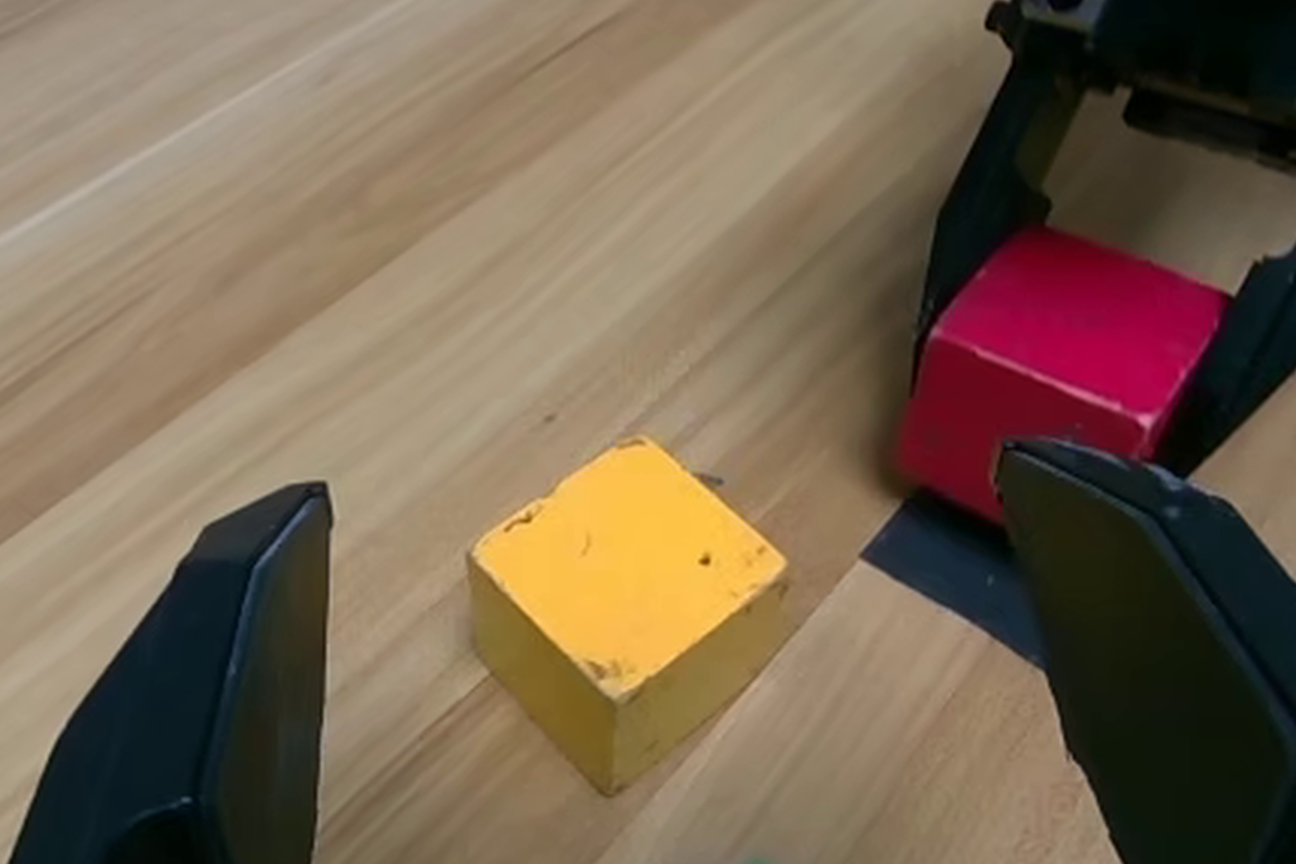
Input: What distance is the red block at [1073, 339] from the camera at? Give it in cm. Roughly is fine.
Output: about 21 centimetres
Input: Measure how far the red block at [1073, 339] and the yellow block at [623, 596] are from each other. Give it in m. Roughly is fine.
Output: about 0.10 metres
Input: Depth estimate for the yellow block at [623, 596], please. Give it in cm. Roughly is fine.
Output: about 19 centimetres
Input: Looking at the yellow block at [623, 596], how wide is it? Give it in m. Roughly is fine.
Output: about 0.05 metres
